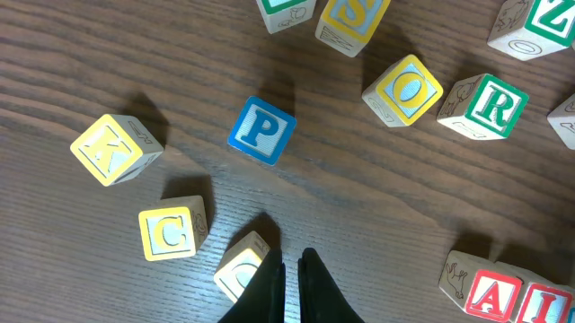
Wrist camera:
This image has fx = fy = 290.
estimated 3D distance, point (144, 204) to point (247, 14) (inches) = 5.6
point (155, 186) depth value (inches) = 7.7
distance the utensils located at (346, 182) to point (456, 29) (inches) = utensils not visible
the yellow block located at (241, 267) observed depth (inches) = 6.7
